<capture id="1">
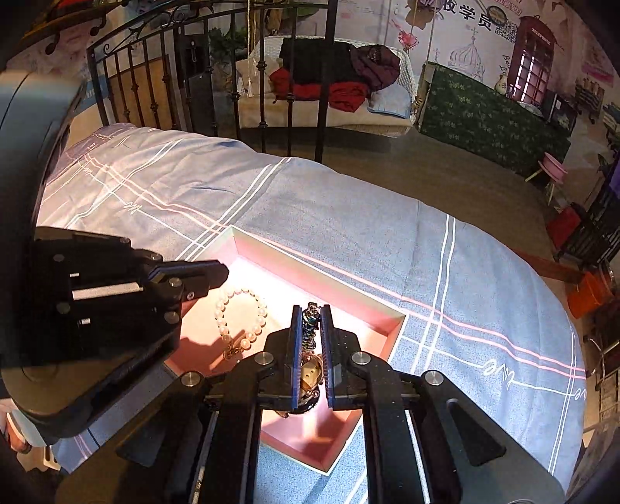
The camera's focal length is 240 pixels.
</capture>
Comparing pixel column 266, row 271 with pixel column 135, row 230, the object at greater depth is pixel column 135, row 230.
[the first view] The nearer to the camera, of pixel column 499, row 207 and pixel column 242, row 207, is pixel column 242, row 207.
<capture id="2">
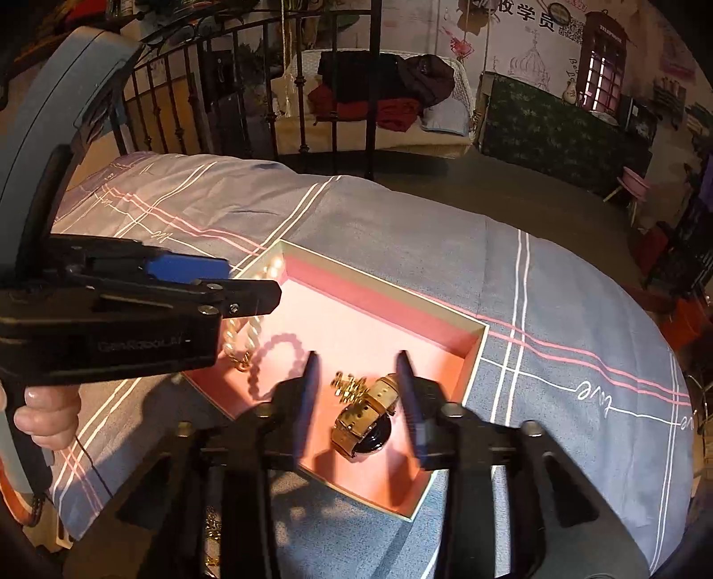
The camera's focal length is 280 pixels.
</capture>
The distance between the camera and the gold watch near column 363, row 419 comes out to 139 millimeters.
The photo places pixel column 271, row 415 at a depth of 76 millimeters.
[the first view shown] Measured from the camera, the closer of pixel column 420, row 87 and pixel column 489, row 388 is pixel column 489, row 388.
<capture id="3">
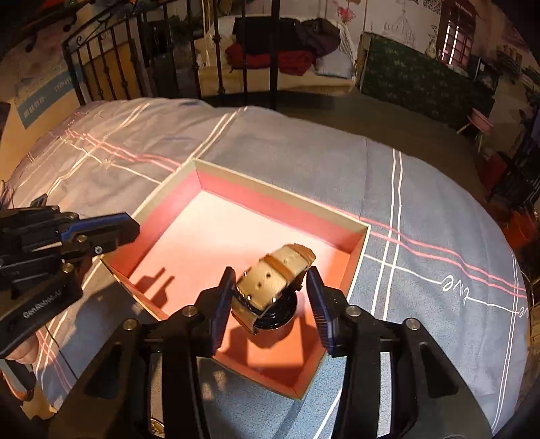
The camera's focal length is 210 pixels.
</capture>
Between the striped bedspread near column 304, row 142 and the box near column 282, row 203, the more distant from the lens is the striped bedspread.
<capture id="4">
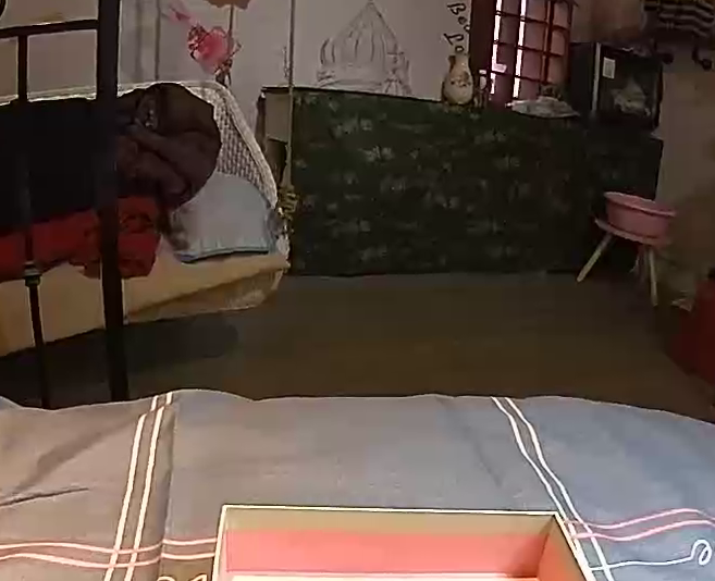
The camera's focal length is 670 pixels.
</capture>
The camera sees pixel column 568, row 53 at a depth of 3176 millimeters.
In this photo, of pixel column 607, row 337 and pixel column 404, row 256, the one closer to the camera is pixel column 607, row 337.
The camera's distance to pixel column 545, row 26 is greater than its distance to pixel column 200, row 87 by 1118 millimeters.
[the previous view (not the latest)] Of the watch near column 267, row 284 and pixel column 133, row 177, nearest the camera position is the watch near column 267, row 284.
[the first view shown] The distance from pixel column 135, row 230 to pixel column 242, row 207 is 185 millimeters.
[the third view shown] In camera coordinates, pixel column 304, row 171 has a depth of 273 millimeters.
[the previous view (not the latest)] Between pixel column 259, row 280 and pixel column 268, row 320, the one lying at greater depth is pixel column 268, row 320.
